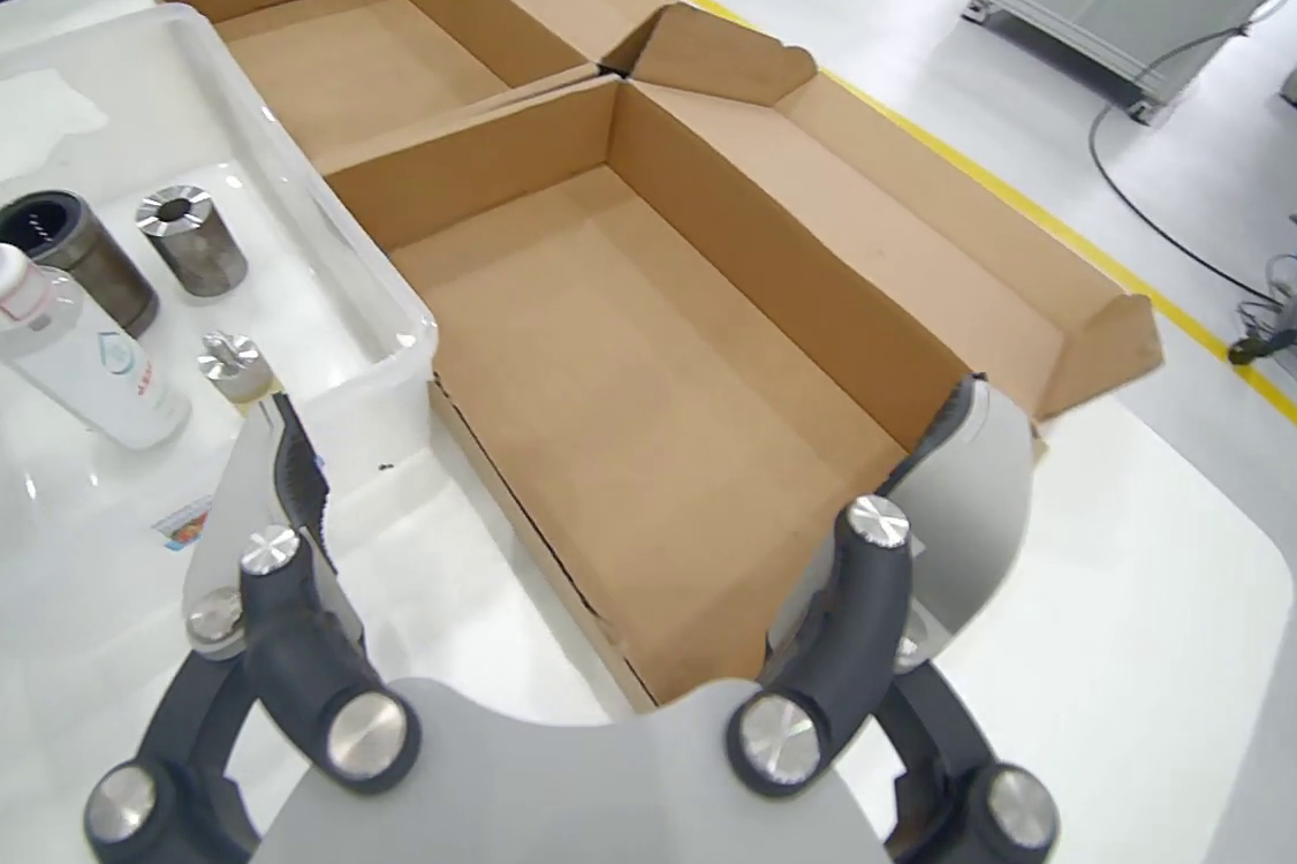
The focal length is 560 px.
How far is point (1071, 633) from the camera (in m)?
0.279
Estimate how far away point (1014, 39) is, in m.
2.300
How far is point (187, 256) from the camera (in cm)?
29.3
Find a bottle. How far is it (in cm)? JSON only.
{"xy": [66, 325], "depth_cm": 20.0}
